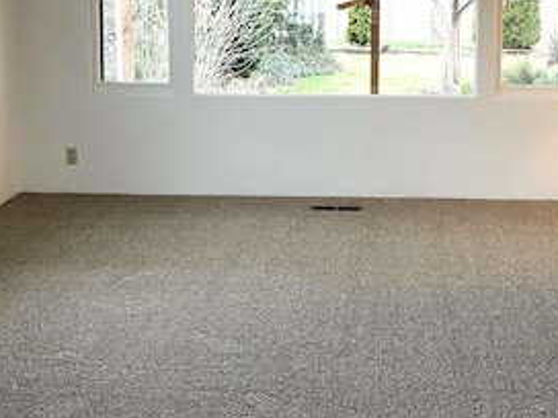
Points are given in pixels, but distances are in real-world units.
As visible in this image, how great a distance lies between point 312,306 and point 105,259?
4.46 feet

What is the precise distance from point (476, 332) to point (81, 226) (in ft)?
9.20

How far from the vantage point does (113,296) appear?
16.0 ft

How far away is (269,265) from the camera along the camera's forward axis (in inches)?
211

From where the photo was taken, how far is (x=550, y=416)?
3.50 m

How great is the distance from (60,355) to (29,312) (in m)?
0.59

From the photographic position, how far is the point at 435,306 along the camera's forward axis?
468 cm

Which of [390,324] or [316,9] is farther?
[316,9]

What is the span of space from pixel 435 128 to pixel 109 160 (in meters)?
2.24

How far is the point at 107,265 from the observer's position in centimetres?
539

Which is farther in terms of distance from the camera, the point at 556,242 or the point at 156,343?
the point at 556,242

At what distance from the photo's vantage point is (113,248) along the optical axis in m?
5.71

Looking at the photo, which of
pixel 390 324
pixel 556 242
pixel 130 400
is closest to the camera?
pixel 130 400

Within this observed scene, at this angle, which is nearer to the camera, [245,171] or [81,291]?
[81,291]

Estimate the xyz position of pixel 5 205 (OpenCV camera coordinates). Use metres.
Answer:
(-1.78, -0.03, 6.77)

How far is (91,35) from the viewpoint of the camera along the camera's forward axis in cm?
687

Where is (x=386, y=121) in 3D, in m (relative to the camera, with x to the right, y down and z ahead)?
(0.73, -0.59, 6.89)

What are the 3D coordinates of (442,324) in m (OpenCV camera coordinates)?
(0.70, 0.50, 4.43)

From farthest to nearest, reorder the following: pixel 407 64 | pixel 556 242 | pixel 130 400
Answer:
pixel 407 64 → pixel 556 242 → pixel 130 400

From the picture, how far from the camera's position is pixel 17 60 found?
6.91m

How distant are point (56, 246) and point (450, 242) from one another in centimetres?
220

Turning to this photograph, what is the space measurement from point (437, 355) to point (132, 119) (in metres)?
3.54

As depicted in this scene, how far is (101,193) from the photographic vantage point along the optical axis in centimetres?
709
